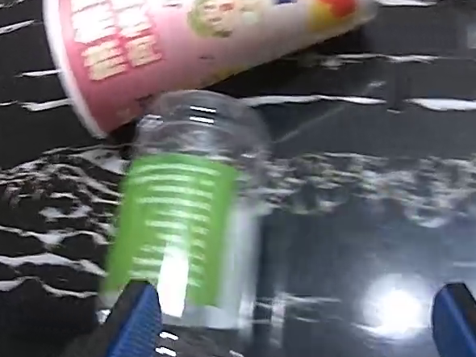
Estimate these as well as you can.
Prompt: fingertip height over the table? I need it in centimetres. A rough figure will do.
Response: 8 cm

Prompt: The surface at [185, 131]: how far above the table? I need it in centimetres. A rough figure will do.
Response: 6 cm

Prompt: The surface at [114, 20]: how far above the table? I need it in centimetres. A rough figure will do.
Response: 8 cm

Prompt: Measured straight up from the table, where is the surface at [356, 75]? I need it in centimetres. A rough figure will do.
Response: 0 cm

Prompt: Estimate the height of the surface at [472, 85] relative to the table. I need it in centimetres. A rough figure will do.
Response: 0 cm

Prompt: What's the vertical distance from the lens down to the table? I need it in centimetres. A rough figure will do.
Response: 21 cm

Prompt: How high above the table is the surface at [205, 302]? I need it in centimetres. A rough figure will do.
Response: 5 cm

